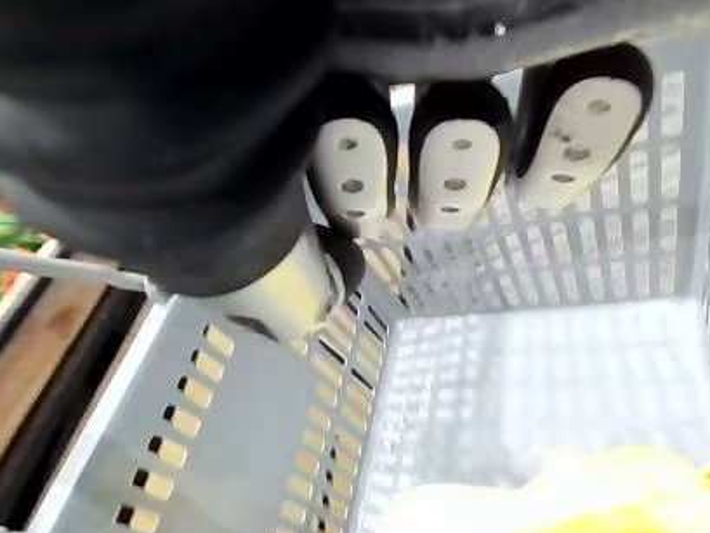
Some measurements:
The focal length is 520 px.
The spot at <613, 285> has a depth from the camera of 327 millimetres.
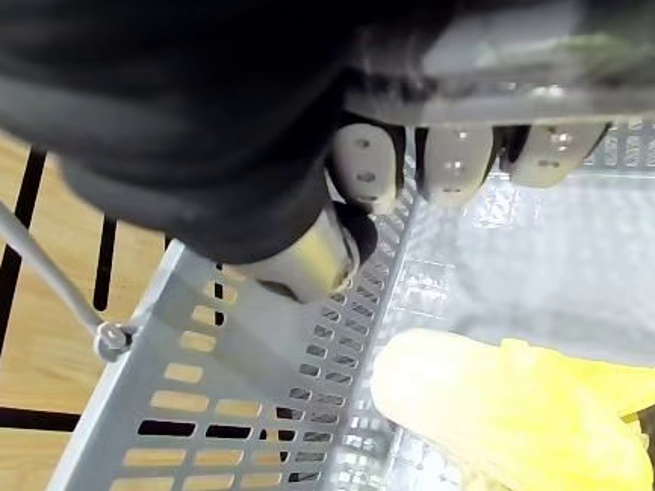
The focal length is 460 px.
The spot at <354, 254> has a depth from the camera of 114 millimetres.
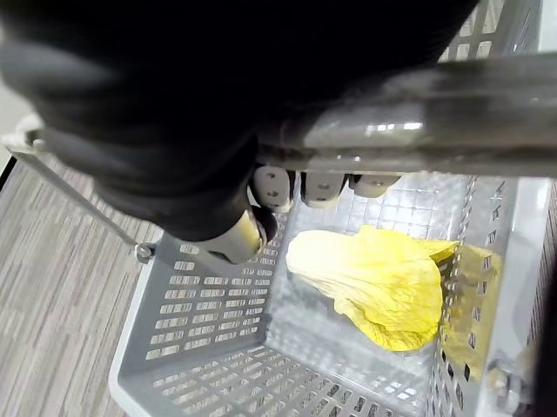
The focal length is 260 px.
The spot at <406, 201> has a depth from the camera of 314 millimetres.
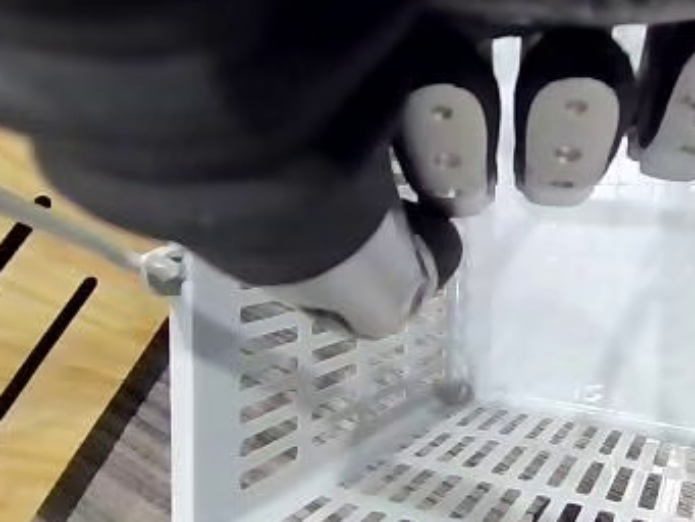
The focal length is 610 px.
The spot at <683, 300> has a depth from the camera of 354 millimetres.
